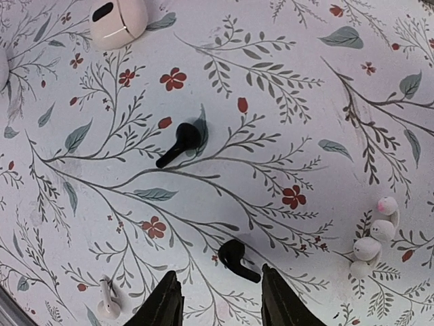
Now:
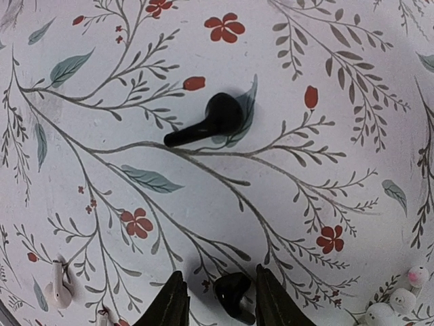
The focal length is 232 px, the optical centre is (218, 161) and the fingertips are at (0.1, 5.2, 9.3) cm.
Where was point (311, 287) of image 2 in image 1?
[294, 239]
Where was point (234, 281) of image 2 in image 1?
[231, 247]
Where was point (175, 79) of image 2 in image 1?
[152, 124]
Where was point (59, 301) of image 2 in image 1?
[111, 312]
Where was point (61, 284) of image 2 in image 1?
[110, 298]
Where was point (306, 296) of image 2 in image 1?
[293, 247]
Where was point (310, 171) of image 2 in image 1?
[258, 154]
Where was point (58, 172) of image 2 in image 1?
[90, 211]
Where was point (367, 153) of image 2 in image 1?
[297, 127]
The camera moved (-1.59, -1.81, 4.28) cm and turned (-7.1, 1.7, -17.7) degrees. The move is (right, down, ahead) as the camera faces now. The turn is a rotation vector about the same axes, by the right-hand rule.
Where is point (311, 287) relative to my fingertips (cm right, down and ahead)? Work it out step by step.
In image 1: (294, 239)
Lens distortion: too large to triangulate
Depth ≈ 9.2 cm
Right of the camera ≈ 4.4 cm
Down from the camera ≈ 6.0 cm
Offset = (right, down, depth) − fingertips = (4.4, 6.0, 9.2) − (0.1, 5.2, 9.3) = (4.3, 0.8, -0.1) cm
Between the fingers? maybe
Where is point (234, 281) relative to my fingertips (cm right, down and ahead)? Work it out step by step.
In image 1: (231, 247)
Lens distortion: too large to triangulate
Depth ≈ 8.9 cm
Right of the camera ≈ 0.7 cm
Down from the camera ≈ 5.1 cm
Offset = (right, down, depth) − fingertips = (0.7, 5.1, 8.9) − (0.1, 5.2, 9.3) = (0.6, -0.1, -0.4) cm
Between the fingers? yes
